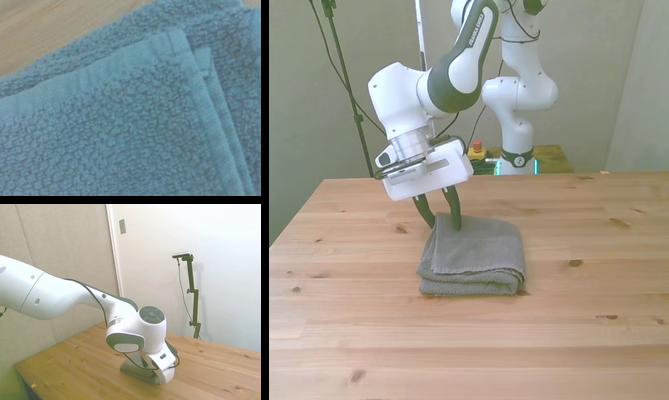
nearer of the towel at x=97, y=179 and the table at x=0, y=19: towel
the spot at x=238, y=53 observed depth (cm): 18
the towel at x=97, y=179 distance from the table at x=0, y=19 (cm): 13
